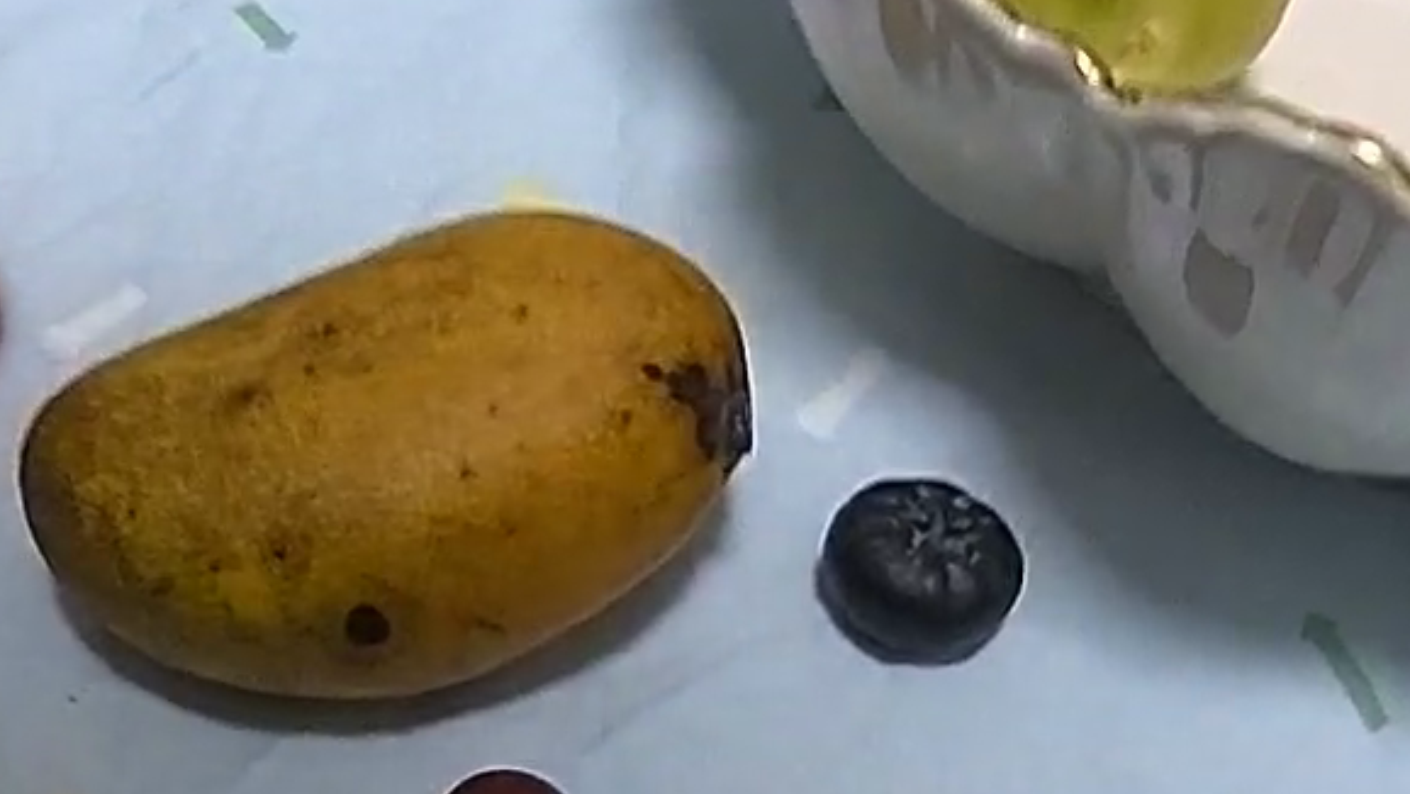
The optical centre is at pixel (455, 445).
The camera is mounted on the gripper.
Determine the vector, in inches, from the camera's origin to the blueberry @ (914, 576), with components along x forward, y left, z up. (6.0, -1.8, -0.4)
